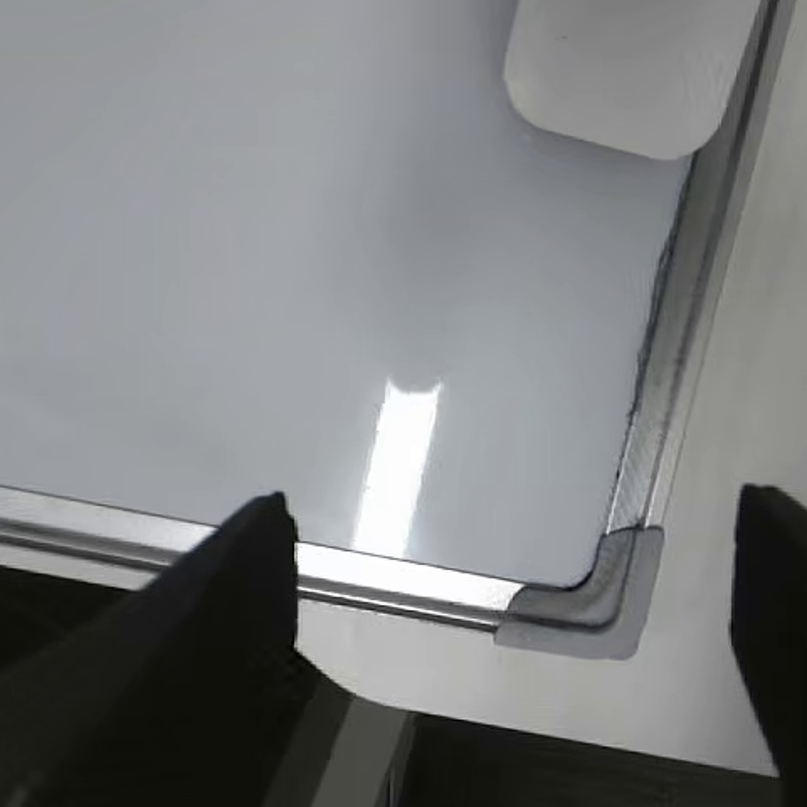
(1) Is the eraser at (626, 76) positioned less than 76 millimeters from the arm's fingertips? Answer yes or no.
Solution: no
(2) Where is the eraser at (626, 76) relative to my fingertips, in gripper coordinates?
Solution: right: 35 millimeters, up: 53 millimeters, forward: 149 millimeters
